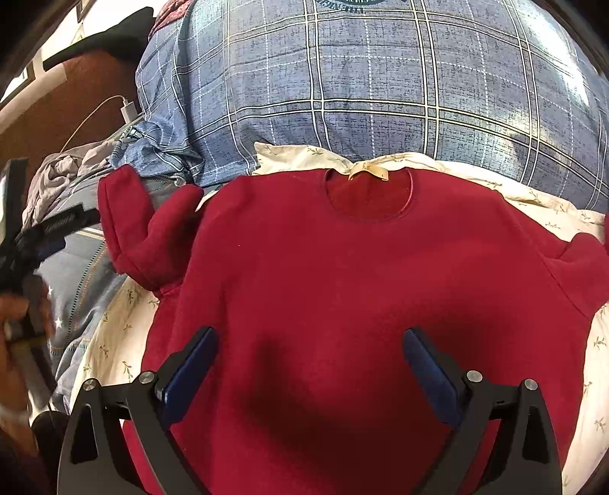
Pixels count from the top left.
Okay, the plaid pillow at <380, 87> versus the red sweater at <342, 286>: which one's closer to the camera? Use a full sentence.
Of the plaid pillow at <380, 87> and the red sweater at <342, 286>, the lower depth value goes to the red sweater.

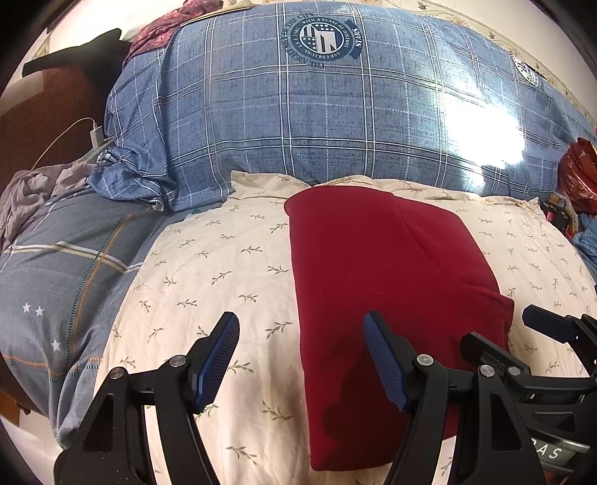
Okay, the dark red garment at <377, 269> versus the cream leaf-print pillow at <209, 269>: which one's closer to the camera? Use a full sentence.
Of the dark red garment at <377, 269> and the cream leaf-print pillow at <209, 269>, the lower depth value goes to the dark red garment.

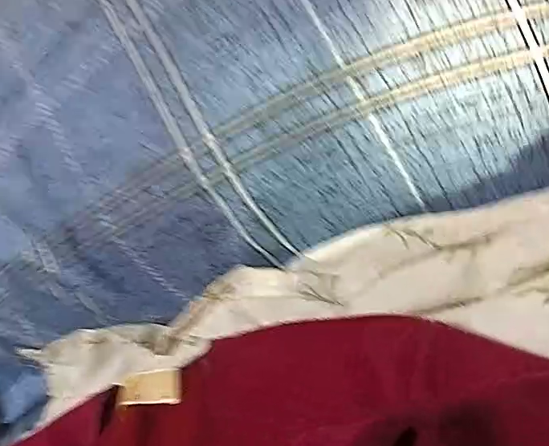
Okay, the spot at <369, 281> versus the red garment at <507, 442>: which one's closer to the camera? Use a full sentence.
Of the spot at <369, 281> and the red garment at <507, 442>, the lower depth value goes to the red garment at <507, 442>.

